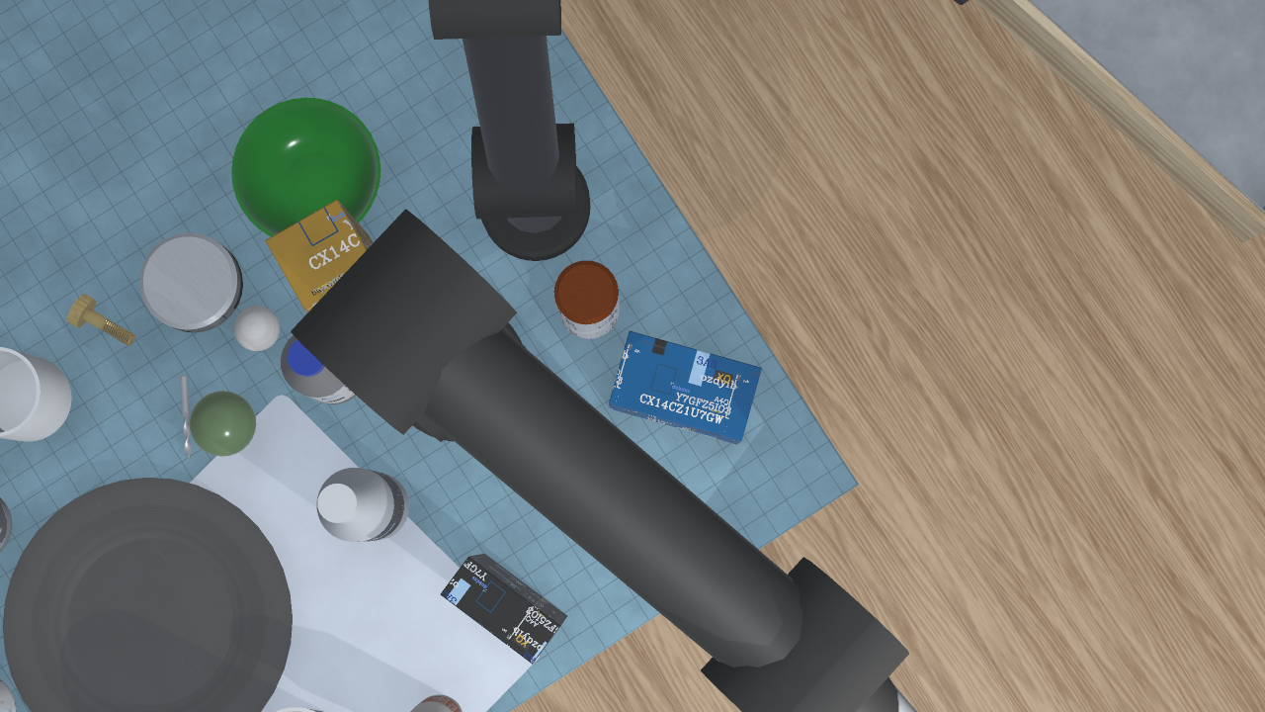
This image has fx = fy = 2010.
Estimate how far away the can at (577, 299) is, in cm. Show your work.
Physical span ~ 5.1 cm
Edges: (556, 301), (618, 297)
Apparent span = sqrt((618 - 556)**2 + (301 - 297)**2) = 62 px
Distance = focal length * physical span / apparent span = 2010 * 5.1 / 62 = 165.3 cm
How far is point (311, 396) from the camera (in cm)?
166.1
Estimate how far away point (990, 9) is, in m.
2.347
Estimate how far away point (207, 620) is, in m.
1.748
